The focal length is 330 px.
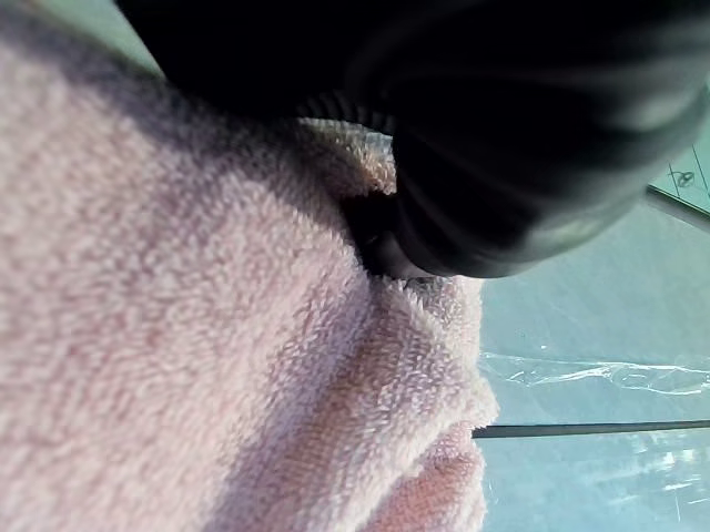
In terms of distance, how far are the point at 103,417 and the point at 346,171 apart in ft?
0.264

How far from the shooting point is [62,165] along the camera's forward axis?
0.060m

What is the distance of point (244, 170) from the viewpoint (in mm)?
76

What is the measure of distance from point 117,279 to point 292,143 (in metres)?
0.050

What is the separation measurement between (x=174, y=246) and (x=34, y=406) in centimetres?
3.7

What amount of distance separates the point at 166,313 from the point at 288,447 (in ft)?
0.156

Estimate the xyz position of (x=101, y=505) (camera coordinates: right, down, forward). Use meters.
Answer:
(-0.049, 0.043, 0.062)

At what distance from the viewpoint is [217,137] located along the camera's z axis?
0.241ft

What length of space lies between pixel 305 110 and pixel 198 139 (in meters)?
0.024

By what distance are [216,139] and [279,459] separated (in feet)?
0.264

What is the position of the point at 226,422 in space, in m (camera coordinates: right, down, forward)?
(-0.033, 0.035, 0.081)

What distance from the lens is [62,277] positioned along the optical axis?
60mm

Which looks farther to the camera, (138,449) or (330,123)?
(330,123)

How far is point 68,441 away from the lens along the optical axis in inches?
2.39

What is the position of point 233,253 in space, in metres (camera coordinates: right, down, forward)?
(-0.030, -0.006, 0.077)

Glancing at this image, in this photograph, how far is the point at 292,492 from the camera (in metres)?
0.085

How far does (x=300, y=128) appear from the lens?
0.287ft

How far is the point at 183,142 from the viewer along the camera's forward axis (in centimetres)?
7.0

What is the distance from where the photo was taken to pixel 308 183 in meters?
0.089

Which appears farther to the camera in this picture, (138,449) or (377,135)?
(377,135)
